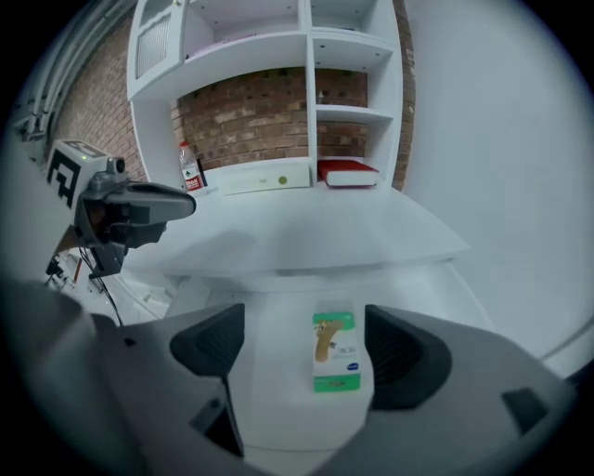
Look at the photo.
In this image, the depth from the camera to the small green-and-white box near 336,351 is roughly 6.9 inches.
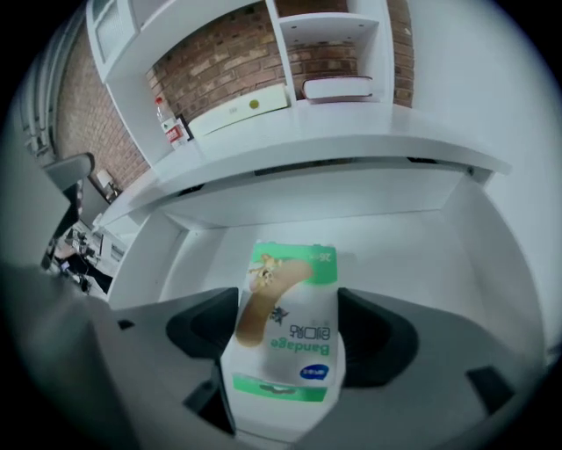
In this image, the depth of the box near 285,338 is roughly 2.6 inches.
